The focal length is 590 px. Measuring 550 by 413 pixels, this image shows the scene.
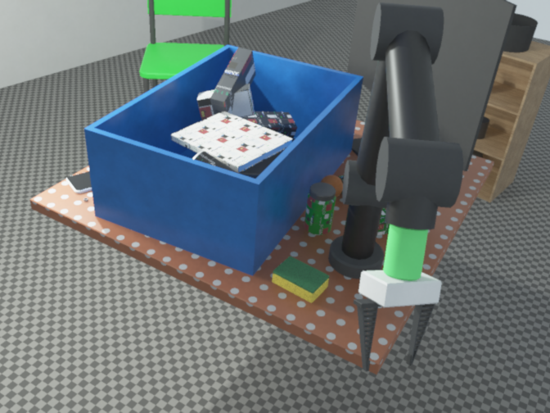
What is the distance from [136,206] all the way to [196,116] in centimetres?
42.3

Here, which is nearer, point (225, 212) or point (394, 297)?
point (394, 297)

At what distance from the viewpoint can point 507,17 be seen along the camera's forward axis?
115.3 cm

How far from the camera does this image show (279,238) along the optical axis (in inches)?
50.76

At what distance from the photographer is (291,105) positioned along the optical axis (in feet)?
5.42

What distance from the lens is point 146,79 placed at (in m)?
2.77

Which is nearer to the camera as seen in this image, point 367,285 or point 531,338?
point 367,285

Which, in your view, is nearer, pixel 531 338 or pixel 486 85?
pixel 486 85

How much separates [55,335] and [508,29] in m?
1.67

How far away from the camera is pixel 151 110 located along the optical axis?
1.39m

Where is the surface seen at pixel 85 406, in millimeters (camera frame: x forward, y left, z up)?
(1788, 575, -607)

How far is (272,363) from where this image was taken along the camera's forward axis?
1.98 metres

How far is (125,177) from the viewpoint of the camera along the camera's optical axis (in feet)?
4.01

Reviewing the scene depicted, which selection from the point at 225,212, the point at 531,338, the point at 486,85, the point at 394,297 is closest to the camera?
the point at 394,297

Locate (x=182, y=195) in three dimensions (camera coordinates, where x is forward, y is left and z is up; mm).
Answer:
(1175, 183, 22)

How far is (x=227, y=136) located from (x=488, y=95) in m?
0.56

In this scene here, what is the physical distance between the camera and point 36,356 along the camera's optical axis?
1.93 m

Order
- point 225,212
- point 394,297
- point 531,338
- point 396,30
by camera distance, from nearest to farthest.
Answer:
point 394,297
point 396,30
point 225,212
point 531,338

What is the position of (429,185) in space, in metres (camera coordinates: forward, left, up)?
(0.747, -0.193, 0.026)

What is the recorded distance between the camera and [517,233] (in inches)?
106.14

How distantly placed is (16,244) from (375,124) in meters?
1.85

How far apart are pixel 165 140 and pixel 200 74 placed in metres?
0.20

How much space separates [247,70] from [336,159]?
32.1 centimetres
